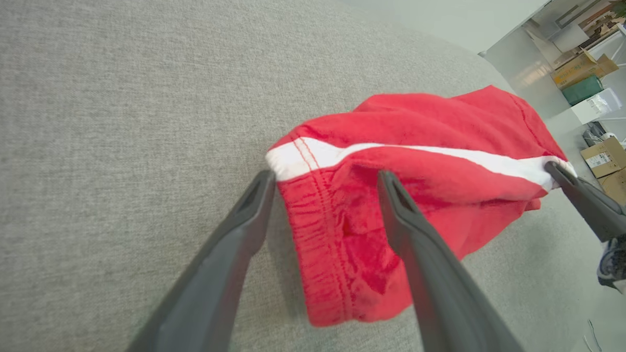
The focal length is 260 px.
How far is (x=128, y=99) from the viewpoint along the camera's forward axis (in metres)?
0.129

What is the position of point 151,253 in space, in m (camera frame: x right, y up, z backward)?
(-0.069, -0.034, -0.110)

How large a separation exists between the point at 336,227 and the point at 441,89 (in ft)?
0.892

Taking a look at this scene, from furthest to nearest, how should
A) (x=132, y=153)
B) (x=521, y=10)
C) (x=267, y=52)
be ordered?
(x=521, y=10), (x=267, y=52), (x=132, y=153)

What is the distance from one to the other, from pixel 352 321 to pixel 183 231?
0.100m

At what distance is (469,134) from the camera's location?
0.193 meters

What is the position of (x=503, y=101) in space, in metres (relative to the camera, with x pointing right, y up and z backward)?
(0.201, 0.078, -0.255)

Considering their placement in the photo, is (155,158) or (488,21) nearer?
(155,158)

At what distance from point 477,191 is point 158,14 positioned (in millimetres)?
231

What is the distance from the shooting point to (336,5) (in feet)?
0.904

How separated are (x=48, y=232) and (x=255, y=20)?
7.52 inches

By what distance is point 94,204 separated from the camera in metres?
0.107

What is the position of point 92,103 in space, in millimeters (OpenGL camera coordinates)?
(-108, 35, -120)

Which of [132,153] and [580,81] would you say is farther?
[580,81]

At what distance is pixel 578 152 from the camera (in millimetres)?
1917

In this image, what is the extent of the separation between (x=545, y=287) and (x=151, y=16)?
424mm

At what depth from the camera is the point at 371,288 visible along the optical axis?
11.6cm

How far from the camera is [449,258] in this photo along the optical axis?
2.61 inches

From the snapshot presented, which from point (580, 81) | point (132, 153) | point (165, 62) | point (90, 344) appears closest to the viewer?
point (90, 344)

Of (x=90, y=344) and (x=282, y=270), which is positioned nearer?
(x=90, y=344)

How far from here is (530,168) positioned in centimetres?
21.8

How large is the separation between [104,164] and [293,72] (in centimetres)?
13.5

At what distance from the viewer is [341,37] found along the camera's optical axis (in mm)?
249
